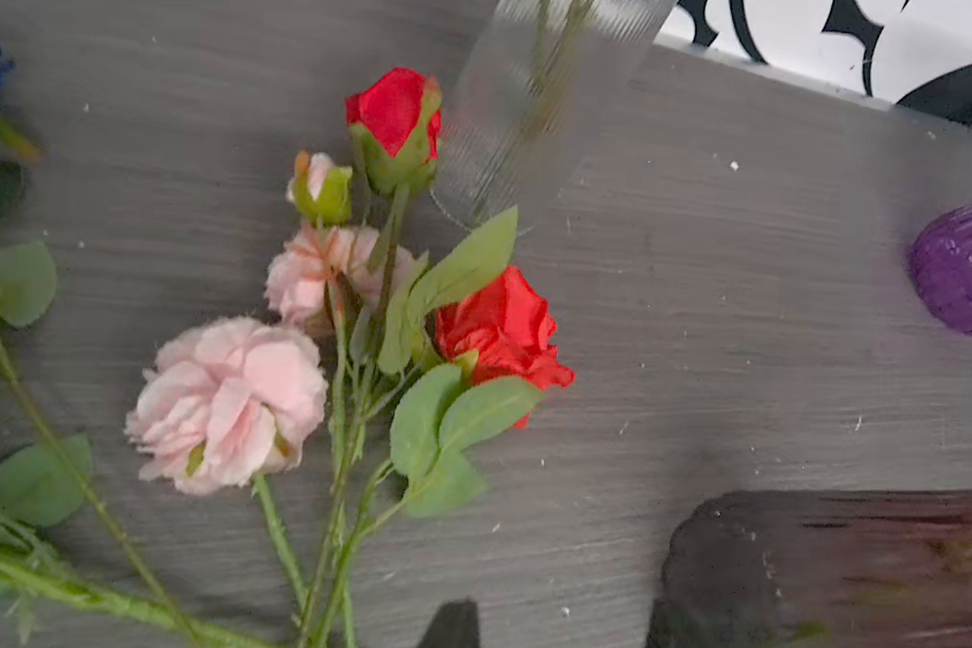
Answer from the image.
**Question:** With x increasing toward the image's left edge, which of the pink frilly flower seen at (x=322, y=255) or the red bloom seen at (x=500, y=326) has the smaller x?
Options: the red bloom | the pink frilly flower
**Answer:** the red bloom

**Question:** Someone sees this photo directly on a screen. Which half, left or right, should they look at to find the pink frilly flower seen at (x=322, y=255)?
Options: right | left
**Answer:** left

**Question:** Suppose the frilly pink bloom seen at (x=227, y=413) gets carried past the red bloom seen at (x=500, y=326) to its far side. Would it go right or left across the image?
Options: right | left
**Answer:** right

